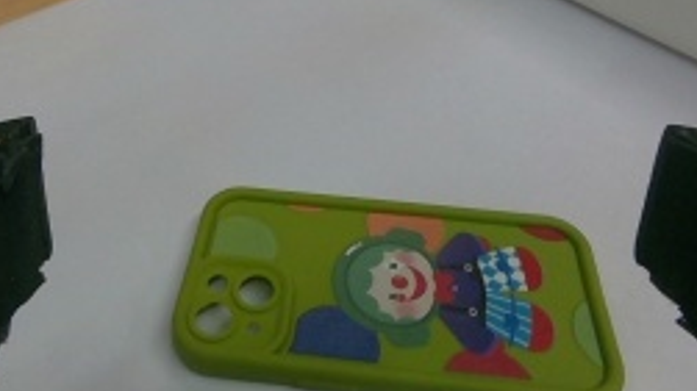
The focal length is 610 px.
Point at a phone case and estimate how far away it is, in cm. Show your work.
Pixel: (409, 300)
Endpoints: (188, 274), (610, 323)
Span in the image = √((610 - 188)² + (323 - 274)²) = 425 px
True span ≈ 14.9 cm
Depth = focal length · true span / span in the image = 610 · 14.9 / 425 = 21.4 cm
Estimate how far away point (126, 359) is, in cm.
20.9
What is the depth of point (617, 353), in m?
0.200
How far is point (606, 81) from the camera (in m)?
0.317
